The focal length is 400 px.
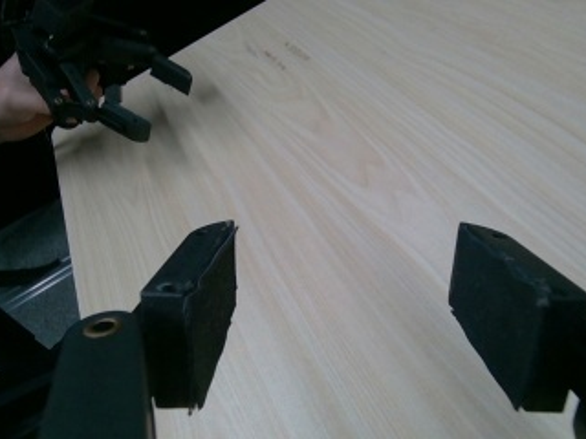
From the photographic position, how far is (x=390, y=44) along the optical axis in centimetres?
38.5

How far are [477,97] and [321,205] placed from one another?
0.153m

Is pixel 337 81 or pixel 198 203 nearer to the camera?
pixel 198 203

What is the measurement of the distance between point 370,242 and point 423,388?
0.097 m

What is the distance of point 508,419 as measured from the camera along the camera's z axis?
0.617ft

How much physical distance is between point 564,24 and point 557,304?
0.370m

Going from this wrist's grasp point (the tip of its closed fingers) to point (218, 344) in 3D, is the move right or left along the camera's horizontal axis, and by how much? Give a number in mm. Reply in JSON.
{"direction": "left", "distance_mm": 28}

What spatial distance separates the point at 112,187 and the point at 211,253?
1.142 ft

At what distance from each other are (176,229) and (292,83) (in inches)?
7.33

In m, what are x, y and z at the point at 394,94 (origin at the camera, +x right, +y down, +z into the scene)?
(0.089, -0.109, 0.343)

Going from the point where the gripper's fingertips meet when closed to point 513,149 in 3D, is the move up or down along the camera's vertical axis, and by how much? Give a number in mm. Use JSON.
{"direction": "up", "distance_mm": 56}

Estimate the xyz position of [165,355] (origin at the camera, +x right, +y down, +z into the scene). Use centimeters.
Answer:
(-2.3, 2.4, 7.2)

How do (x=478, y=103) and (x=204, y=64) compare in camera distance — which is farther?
(x=204, y=64)

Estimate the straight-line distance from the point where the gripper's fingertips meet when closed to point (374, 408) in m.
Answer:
0.139

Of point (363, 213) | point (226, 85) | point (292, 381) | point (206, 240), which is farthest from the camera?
point (226, 85)

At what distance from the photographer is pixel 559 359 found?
0.224ft

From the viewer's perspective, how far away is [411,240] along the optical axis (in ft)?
0.849

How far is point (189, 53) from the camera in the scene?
507 mm

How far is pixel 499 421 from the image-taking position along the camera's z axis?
18.9 cm

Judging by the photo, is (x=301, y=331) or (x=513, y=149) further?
(x=513, y=149)

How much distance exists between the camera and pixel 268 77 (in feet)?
1.372

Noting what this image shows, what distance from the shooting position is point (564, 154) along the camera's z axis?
25.9 centimetres

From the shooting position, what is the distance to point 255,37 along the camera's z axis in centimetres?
47.7

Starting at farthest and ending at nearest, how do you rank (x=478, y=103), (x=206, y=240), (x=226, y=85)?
1. (x=226, y=85)
2. (x=478, y=103)
3. (x=206, y=240)

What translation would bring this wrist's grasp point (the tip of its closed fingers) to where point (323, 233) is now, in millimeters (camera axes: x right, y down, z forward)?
(9, 3, 172)

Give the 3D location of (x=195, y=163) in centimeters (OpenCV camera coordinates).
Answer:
(-9.1, -5.2, 37.5)

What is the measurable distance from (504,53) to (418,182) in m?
0.153
